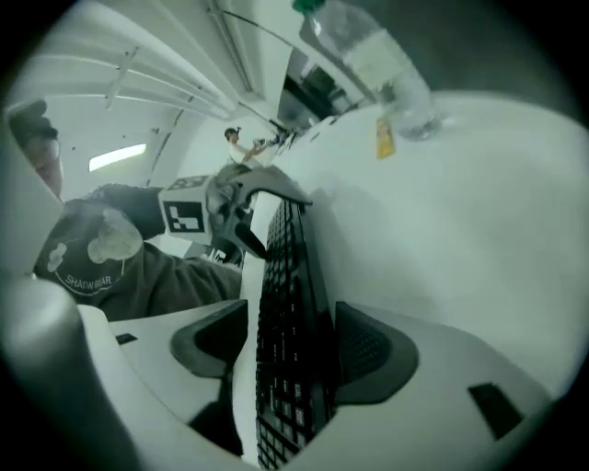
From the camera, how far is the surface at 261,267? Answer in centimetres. 31.5 centimetres
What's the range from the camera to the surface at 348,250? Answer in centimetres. 14.6 centimetres
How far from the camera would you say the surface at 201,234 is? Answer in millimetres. 175 millimetres
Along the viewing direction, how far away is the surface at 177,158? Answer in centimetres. 264.6 centimetres
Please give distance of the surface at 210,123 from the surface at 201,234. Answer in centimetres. 389.2 centimetres
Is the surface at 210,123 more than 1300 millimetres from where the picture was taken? yes
